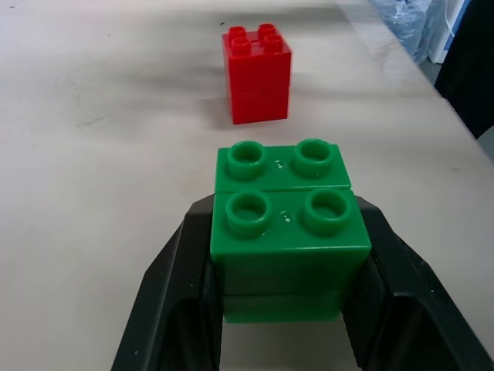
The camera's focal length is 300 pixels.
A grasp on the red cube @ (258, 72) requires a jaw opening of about 31 mm.
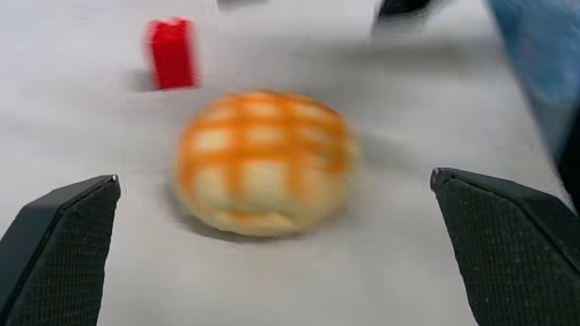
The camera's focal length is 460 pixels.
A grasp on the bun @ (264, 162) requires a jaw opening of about 86 mm.
